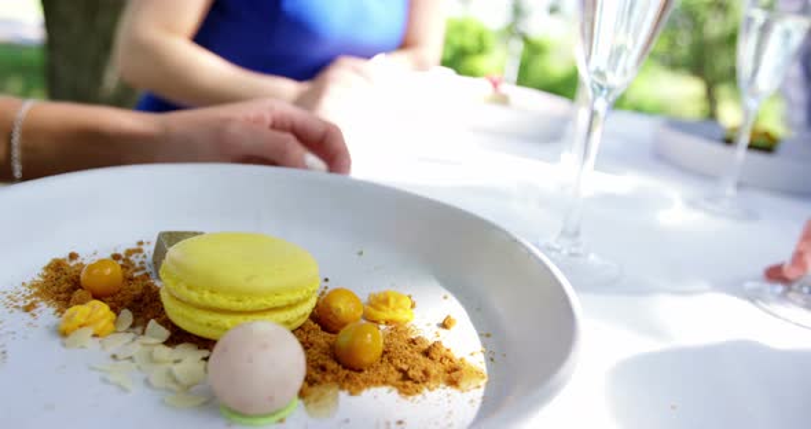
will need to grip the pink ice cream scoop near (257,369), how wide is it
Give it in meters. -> I'd say 0.034 meters.
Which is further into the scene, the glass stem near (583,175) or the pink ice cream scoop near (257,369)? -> The glass stem, by depth.
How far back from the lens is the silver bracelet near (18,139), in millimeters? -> Depth: 570 millimeters.
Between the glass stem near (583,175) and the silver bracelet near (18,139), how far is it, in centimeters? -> ~33.1 centimeters
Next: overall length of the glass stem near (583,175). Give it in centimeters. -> It's about 7.7 centimeters long.
